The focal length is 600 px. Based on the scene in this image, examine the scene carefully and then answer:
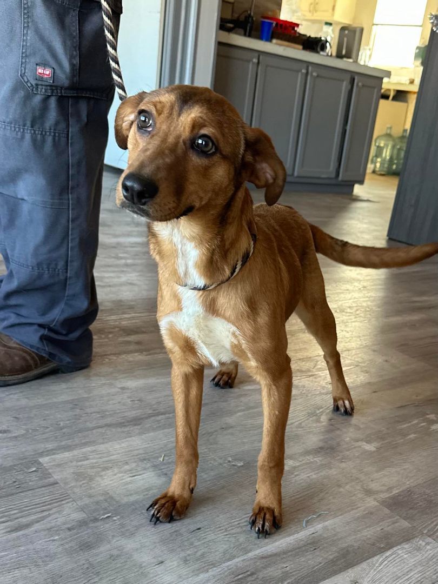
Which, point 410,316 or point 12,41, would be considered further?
point 410,316

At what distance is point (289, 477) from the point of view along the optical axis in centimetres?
160

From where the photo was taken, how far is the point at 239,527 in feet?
4.51

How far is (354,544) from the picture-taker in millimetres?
1351

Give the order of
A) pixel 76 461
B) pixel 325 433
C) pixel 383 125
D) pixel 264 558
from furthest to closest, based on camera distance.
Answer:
pixel 383 125 → pixel 325 433 → pixel 76 461 → pixel 264 558

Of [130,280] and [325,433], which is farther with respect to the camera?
[130,280]

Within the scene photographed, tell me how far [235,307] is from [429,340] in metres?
1.66

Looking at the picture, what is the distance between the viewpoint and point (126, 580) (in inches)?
46.6

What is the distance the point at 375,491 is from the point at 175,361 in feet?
2.09

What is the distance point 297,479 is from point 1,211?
122 centimetres

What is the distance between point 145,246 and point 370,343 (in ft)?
5.57

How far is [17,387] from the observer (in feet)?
6.32

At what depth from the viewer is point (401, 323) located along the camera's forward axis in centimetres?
293

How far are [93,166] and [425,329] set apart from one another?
1807mm

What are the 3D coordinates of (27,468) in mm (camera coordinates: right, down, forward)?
(-483, 444, 1505)

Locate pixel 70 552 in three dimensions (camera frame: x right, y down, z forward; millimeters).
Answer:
(-309, 542, 1239)

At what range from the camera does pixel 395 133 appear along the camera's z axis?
1123 cm

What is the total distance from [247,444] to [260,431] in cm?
10

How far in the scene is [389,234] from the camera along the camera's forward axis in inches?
195

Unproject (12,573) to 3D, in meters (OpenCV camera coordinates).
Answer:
(-0.41, 0.55, 1.17)

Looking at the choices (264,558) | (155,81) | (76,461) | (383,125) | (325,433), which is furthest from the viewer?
(383,125)

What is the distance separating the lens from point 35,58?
168cm

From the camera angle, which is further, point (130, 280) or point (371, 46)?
point (371, 46)
